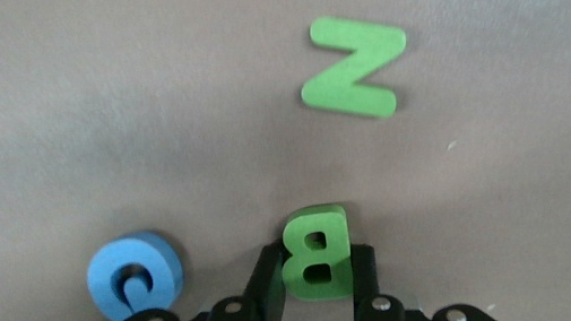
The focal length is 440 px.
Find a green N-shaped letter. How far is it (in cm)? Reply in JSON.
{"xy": [374, 43], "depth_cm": 14.3}
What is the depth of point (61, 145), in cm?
15.7
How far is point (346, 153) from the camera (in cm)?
15.4
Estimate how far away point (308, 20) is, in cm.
15.0
